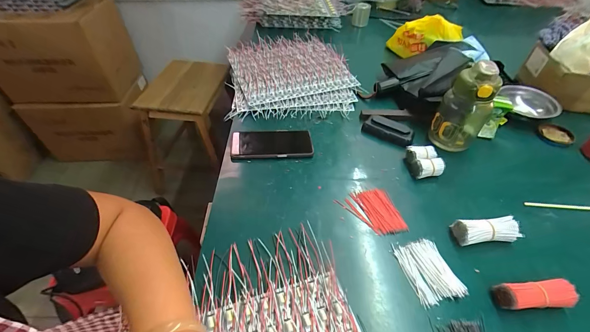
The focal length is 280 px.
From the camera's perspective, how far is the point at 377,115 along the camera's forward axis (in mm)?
622

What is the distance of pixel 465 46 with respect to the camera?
66.5 centimetres

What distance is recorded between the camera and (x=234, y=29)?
40.64 inches

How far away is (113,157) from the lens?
4.583 ft

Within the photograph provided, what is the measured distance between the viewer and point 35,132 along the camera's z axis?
127.5cm

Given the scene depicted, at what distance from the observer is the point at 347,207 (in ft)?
1.56

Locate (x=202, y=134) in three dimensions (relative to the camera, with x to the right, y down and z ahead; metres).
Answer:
(-0.347, -0.117, 1.049)

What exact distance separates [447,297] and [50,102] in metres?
1.58

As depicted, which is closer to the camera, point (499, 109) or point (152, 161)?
point (499, 109)

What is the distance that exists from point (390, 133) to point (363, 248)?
27.0 cm

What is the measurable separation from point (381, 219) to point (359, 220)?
0.04m

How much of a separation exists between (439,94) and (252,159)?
1.360 ft

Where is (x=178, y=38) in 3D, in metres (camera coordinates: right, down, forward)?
(-0.546, -0.598, 1.304)

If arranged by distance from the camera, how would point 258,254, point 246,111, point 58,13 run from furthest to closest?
point 58,13
point 246,111
point 258,254

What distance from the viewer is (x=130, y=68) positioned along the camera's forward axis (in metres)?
1.25

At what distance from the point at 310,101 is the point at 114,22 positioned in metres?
1.08

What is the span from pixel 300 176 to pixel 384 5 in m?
0.84

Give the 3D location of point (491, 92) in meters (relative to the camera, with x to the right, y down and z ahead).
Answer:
(0.326, -0.122, 0.462)

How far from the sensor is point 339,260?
41.5 cm

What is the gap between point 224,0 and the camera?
42.16 inches

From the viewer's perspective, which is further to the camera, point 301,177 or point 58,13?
point 58,13

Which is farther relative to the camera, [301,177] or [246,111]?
[246,111]

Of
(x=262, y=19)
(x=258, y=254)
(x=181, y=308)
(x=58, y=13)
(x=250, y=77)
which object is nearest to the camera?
(x=181, y=308)
